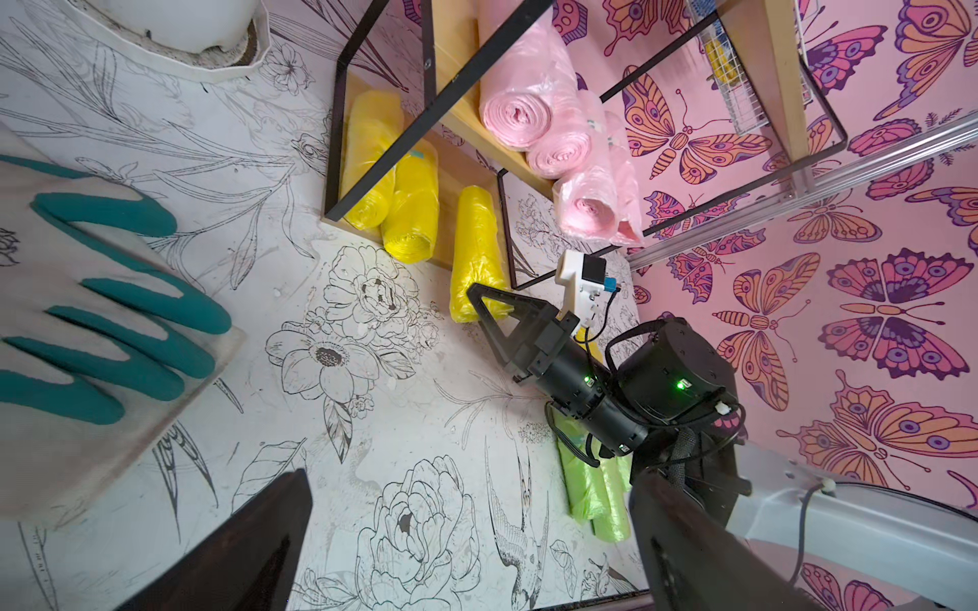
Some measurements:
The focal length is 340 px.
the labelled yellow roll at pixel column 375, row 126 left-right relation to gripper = left
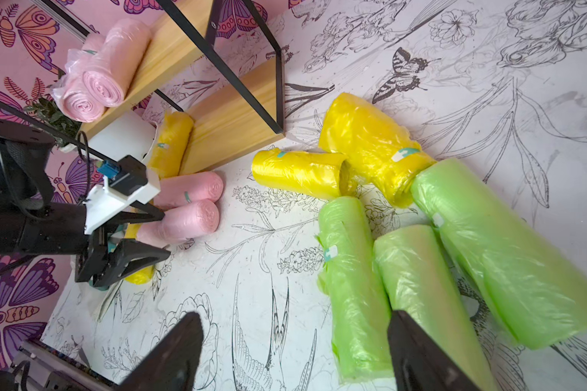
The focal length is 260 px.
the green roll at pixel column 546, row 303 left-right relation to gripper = right
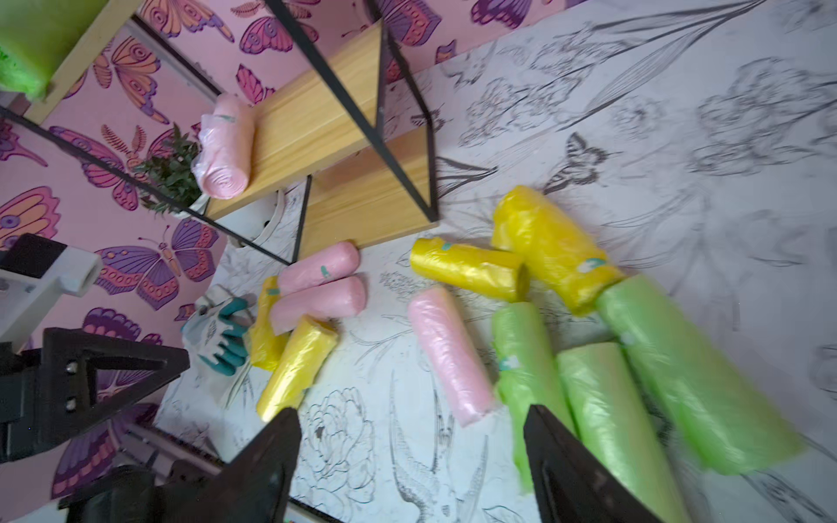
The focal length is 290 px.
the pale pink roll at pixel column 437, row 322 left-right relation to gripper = right
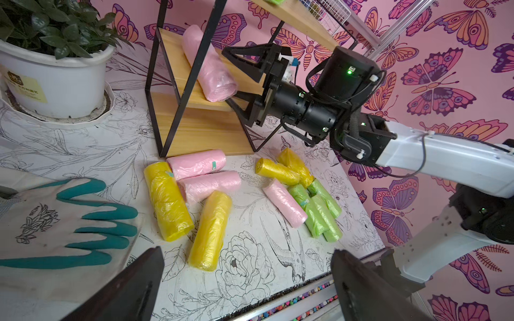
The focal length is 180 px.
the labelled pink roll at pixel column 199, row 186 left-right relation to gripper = left
